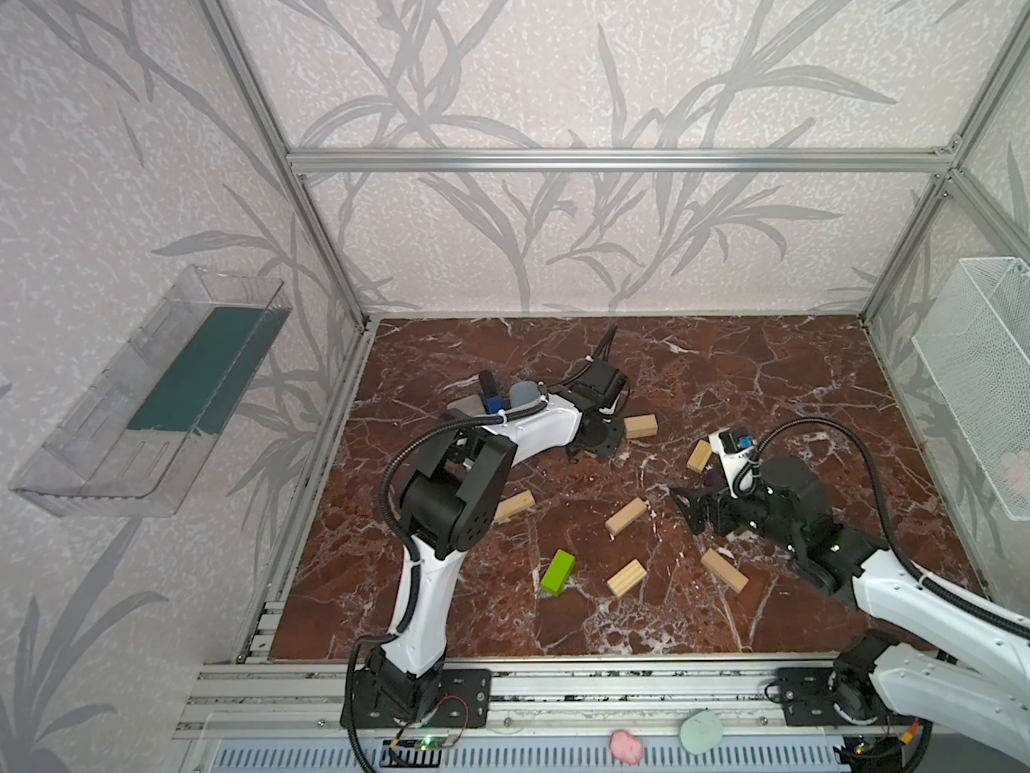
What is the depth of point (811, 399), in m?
1.099
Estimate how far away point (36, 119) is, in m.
0.554
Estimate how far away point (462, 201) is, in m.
1.055
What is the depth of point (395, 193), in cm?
103.6
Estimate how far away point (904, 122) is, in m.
0.945
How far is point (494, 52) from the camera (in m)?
0.852
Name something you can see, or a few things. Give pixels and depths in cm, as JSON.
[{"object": "green block", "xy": [559, 568], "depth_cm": 85.4}, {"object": "aluminium front rail", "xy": [264, 695], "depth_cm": 76.5}, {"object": "green sheet in bin", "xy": [208, 377], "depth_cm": 65.1}, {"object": "pink object in basket", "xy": [1017, 470], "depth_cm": 76.7}, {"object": "green putty blob", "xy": [701, 731], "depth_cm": 70.7}, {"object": "pink putty blob", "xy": [624, 747], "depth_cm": 69.6}]
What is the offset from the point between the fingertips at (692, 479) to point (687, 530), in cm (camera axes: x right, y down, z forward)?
0.4, 10.4, 7.6
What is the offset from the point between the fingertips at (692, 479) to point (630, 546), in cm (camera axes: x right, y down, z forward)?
-9.4, 12.6, 6.1
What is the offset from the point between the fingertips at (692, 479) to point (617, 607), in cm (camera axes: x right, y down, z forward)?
-11.7, 20.1, 0.1
